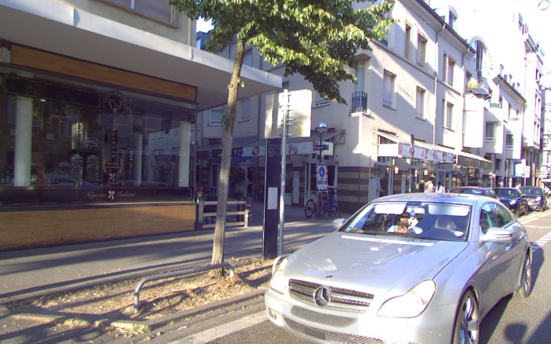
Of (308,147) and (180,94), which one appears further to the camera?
(308,147)

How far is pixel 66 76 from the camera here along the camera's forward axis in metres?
7.90

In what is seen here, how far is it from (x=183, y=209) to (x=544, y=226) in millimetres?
12995

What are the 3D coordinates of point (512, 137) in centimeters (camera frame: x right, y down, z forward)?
(2351, -330, 4119)

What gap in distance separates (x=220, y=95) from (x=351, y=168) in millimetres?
7898

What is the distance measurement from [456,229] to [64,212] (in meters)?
7.04

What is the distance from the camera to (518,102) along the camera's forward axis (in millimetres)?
42504

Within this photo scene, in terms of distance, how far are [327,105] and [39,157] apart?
12.7 m

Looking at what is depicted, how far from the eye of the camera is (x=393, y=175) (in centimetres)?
2045

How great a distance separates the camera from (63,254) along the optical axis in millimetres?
7113

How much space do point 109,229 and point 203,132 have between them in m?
20.1

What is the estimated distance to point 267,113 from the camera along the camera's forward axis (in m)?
7.26

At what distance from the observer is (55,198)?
307 inches

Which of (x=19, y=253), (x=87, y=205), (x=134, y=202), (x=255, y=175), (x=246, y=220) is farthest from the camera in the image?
(x=255, y=175)

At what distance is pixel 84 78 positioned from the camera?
8215mm

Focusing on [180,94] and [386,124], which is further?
[386,124]

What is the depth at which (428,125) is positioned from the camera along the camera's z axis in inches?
911

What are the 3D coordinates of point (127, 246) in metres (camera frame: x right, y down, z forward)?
(-2.97, 1.43, 8.04)

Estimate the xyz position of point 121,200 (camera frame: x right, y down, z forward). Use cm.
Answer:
(-340, 61, 884)

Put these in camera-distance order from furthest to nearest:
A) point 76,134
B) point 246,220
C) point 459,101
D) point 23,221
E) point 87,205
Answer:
point 459,101 > point 76,134 > point 246,220 > point 87,205 > point 23,221

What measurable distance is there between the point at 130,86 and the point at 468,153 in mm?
21495

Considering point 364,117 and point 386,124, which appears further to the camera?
point 386,124

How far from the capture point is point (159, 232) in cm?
962
